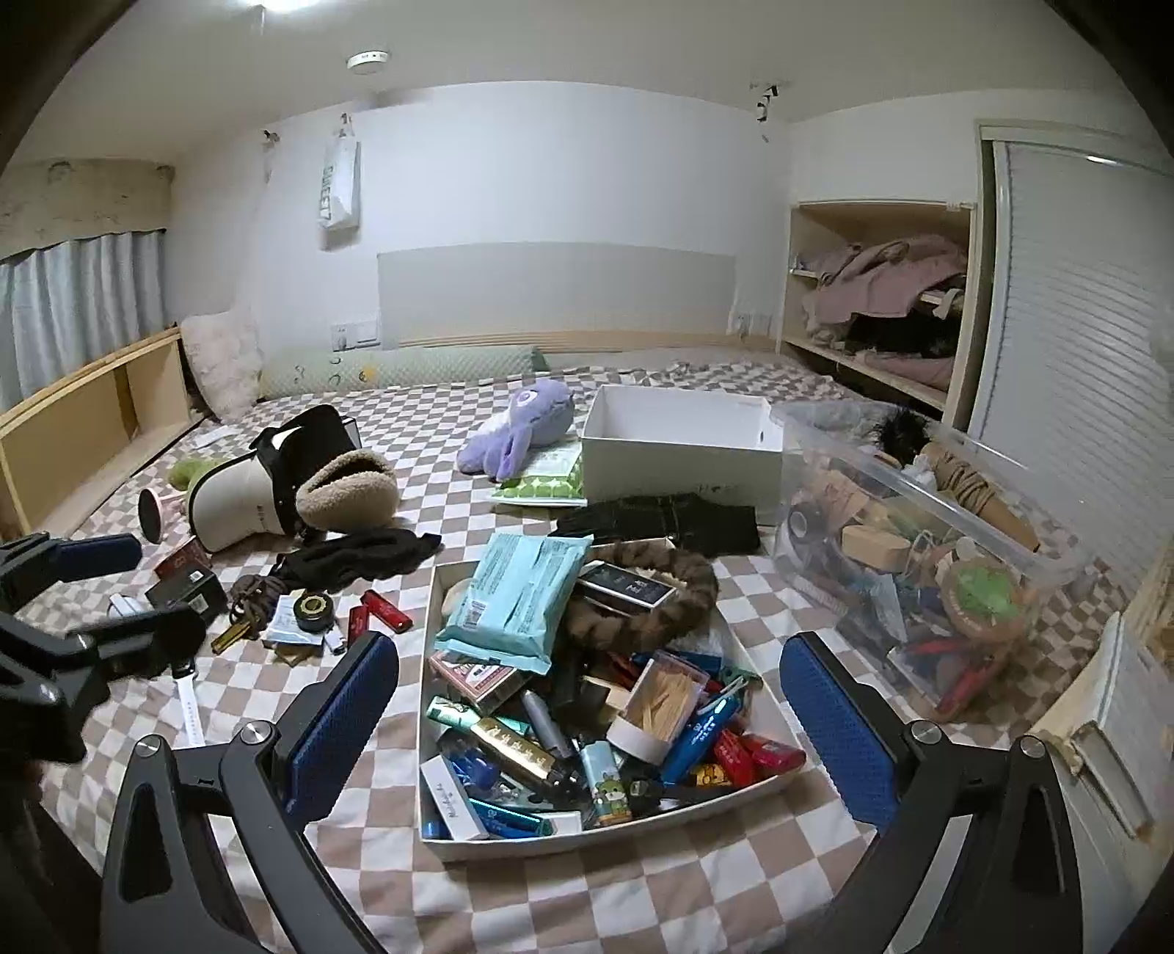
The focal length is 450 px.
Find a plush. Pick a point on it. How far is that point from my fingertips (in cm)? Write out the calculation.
Where the fingertips would meet: at (595, 629), depth ≈ 12.9 cm
Plush: at (540, 415), depth ≈ 68.9 cm
Forward = object depth - fingertip depth = 68.9 - 12.9 = 56.0 cm
Right of the fingertips ≈ -8.0 cm
Down from the fingertips ≈ -17.4 cm
Total distance = √(forward² + right² + down²) = √(56.0² + (-8.0)² + (-17.4)²) = 59.2 cm
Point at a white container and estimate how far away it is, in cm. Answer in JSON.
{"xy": [706, 432], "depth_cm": 82.7}
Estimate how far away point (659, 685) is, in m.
0.328
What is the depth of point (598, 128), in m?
1.068
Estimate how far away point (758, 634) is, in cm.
43.8
